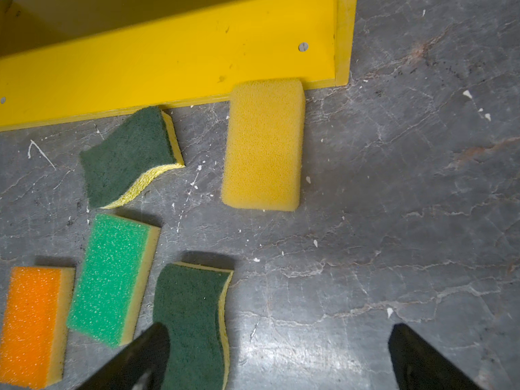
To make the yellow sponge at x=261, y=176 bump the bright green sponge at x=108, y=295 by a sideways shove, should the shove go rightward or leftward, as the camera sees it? Leftward.
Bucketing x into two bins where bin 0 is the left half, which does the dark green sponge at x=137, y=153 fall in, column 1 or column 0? Column 0.
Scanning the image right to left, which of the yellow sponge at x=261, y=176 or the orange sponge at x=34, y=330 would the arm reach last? The orange sponge.
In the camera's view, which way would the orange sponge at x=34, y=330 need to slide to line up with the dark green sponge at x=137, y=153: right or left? Right.
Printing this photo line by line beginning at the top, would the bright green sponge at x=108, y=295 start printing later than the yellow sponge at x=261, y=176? Yes.
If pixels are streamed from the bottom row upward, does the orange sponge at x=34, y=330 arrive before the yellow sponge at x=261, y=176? Yes.
